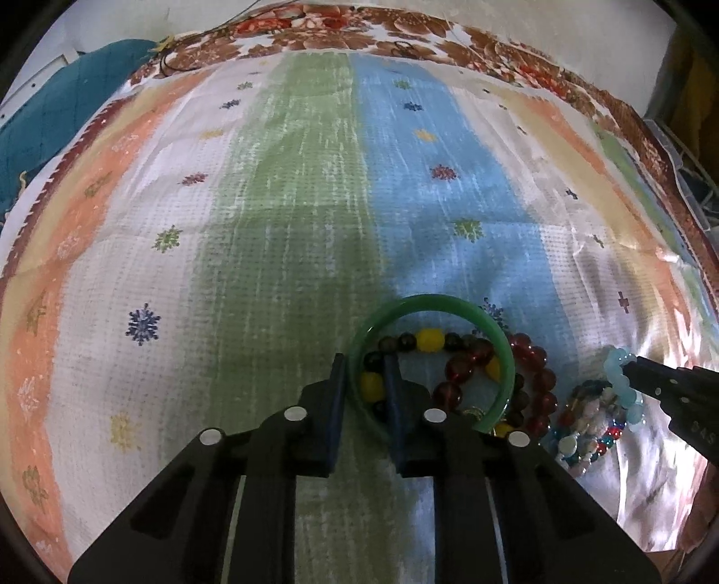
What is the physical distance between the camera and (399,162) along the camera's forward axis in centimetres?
18.6

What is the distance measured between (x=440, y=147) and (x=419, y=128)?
32mm

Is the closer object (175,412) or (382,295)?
(175,412)

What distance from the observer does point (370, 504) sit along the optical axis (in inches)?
3.54

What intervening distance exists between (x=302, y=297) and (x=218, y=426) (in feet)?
0.239

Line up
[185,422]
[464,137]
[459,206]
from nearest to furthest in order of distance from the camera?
[185,422], [459,206], [464,137]

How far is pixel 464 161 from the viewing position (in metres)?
0.197

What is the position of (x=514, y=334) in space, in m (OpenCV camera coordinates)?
(0.077, 0.020, 0.127)

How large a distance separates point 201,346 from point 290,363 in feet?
0.146

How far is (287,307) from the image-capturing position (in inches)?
5.06

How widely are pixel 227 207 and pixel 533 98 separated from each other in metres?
0.577

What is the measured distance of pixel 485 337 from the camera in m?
0.128

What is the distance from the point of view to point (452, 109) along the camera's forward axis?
0.804 ft

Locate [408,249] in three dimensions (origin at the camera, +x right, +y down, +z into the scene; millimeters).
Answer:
(24, -26, 150)

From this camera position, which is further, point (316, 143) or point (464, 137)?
point (464, 137)

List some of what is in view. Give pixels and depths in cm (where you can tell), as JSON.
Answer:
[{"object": "striped cloth", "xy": [292, 216], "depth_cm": 15.4}, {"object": "teal fabric", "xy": [50, 130]}, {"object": "green bangle", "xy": [454, 302]}, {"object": "red bead bracelet", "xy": [537, 360]}]

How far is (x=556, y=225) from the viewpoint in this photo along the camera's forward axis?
173 millimetres

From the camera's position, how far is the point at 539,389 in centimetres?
11.4
